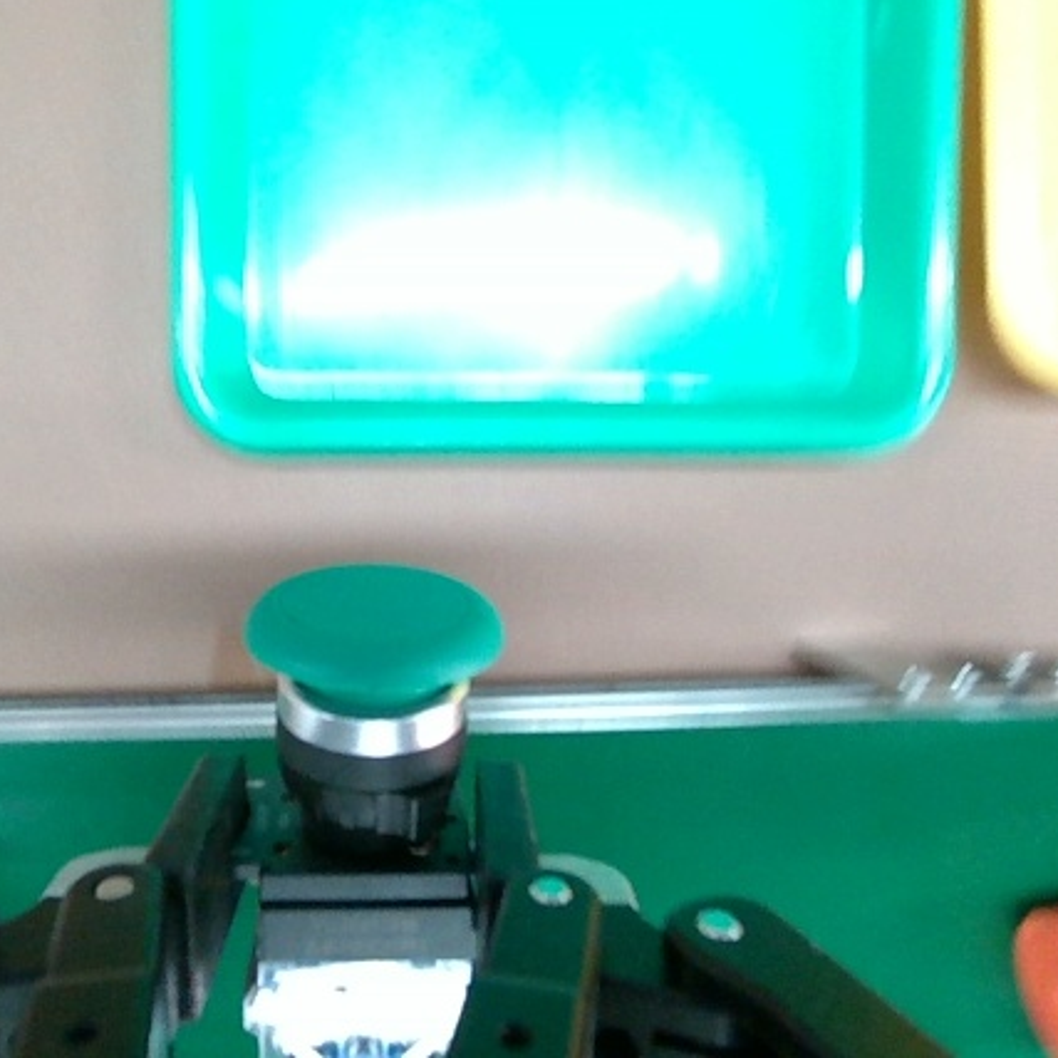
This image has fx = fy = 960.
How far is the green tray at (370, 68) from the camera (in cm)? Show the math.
Actual size: about 25.0 cm
Edges: (172, 162), (955, 162)
Size in the image = 955 - 172 = 783 px
Depth = focal length * actual size / size in the image = 960 * 25.0 / 783 = 30.7 cm
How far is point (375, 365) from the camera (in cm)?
32.9
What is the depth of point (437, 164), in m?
0.33
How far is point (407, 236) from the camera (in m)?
0.33
